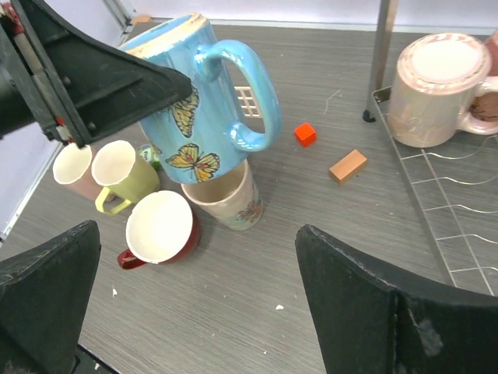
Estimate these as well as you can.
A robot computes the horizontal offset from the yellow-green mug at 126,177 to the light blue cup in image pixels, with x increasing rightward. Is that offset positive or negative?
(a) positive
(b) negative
(a)
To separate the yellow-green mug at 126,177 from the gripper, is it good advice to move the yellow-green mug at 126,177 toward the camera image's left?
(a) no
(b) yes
(b)
